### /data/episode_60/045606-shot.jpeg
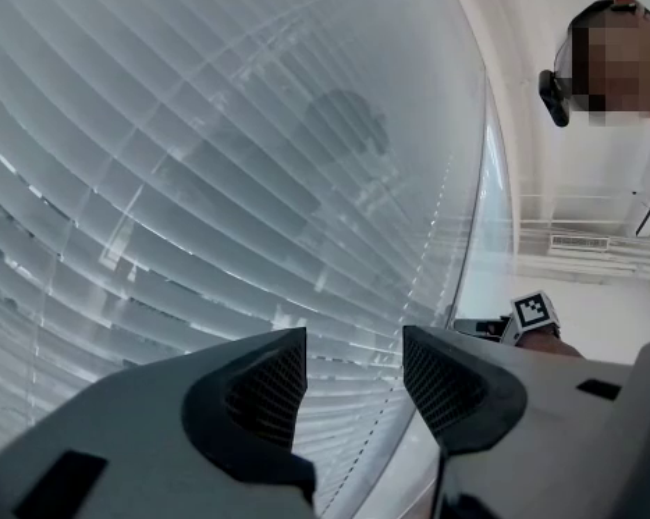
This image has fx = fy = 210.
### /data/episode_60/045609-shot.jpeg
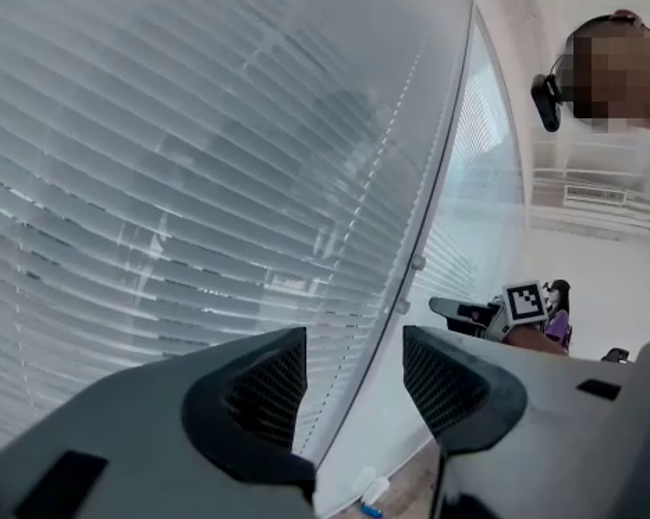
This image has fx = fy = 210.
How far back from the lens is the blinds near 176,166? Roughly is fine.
17 cm.
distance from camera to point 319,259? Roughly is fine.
30 cm.
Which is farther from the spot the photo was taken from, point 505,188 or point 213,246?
Point 505,188.
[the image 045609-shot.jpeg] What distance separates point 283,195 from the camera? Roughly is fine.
25 cm.
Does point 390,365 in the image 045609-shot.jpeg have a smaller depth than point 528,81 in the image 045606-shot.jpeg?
Yes.
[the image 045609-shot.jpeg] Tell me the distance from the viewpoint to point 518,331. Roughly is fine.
25 cm.
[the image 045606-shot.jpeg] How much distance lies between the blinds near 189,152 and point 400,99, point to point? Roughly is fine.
28 cm.
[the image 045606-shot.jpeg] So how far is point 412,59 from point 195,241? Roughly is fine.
42 cm.
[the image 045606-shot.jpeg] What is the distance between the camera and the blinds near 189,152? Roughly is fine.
12 cm.
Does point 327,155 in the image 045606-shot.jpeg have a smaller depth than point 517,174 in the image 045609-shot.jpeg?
Yes.
